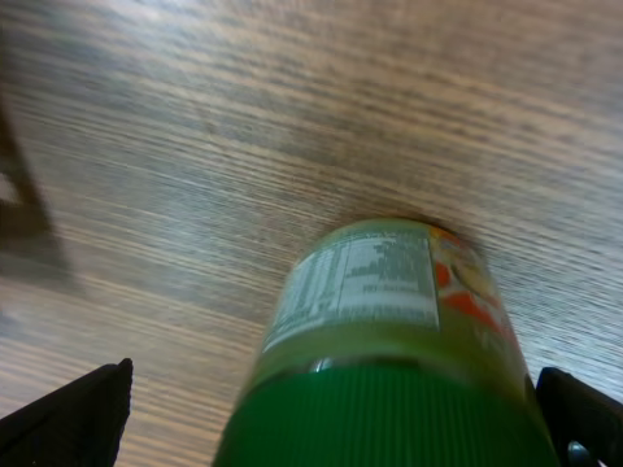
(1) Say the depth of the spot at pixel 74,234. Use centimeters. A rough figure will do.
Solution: 15 cm from the camera.
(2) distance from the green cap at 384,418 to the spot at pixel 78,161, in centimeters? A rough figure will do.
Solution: That's roughly 12 cm.
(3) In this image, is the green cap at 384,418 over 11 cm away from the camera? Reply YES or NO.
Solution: NO.
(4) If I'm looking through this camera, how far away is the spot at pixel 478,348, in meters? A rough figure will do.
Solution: It's about 0.08 m away.
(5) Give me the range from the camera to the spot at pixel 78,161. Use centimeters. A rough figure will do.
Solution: It's 14 cm away.
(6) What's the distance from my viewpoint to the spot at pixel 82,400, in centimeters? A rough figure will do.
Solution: Depth: 8 cm.
